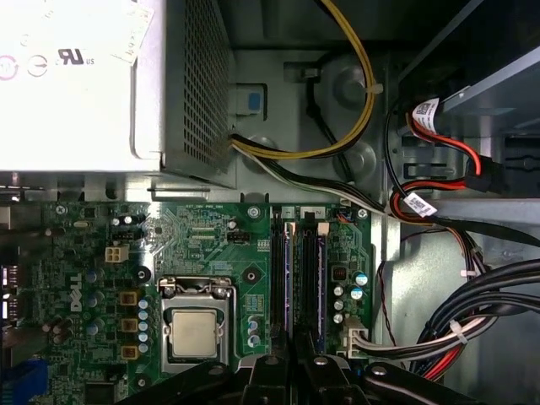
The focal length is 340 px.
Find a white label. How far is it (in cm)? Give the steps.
Position in the image: (415, 202)
Edge pixels: (407, 196), (431, 215)
Apparent size = √((431 − 407)² + (215 − 196)²) = 31 px
Actual size ≈ 1.3 cm
Distance = focal length × actual size ÷ apparent size = 340 × 1.3 ÷ 31 = 14.3 cm
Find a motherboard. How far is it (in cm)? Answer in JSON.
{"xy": [143, 291], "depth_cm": 22.8}
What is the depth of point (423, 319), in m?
0.238
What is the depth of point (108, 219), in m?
0.228
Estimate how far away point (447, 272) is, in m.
0.239
